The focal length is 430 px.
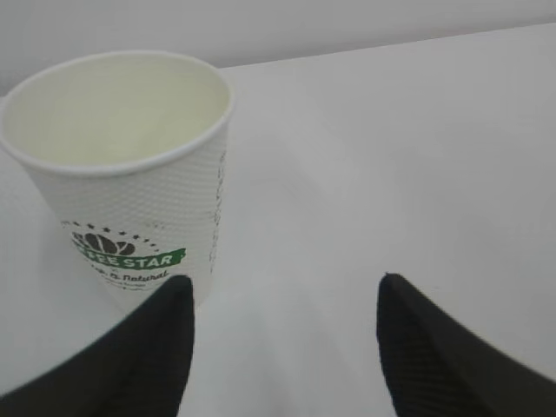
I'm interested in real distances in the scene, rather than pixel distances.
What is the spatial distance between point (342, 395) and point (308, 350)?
0.03m

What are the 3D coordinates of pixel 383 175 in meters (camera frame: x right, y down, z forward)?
(0.081, -0.015, 0.329)

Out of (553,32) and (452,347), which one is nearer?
(452,347)

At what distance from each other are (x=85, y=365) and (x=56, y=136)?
14.8 centimetres

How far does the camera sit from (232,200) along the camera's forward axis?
30.5cm

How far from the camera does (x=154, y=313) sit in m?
0.09

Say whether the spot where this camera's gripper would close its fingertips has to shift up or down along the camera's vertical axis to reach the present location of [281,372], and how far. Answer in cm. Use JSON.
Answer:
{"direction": "down", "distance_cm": 5.6}

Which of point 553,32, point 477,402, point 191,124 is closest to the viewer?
point 477,402

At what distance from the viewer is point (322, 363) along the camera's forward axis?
8.47 inches

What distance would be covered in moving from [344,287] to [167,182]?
133 mm

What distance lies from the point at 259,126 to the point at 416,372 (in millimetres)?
305

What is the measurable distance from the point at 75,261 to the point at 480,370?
0.803 ft

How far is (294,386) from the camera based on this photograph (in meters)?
0.21

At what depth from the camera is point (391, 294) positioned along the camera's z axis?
10.6cm

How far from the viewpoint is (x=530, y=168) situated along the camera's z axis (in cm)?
33.8

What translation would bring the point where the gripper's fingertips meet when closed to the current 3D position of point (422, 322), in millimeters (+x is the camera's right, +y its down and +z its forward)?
(28, -5, -30)

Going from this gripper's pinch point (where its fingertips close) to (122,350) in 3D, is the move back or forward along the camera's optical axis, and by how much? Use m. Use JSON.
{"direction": "back", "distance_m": 0.040}

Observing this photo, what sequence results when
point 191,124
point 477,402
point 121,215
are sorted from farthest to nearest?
point 191,124
point 121,215
point 477,402

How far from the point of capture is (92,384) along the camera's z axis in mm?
69

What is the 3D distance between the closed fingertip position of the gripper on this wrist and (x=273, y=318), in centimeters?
12.0

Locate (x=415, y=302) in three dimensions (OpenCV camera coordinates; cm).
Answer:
(3.2, 2.5, 9.9)

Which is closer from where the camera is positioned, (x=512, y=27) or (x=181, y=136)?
(x=181, y=136)

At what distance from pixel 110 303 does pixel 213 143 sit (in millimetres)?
125

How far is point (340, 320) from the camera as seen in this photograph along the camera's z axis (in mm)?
234

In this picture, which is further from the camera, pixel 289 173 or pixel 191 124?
pixel 289 173

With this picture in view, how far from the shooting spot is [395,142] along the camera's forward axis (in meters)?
0.36

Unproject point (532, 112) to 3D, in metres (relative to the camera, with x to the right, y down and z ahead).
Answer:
(0.235, -0.076, 0.401)
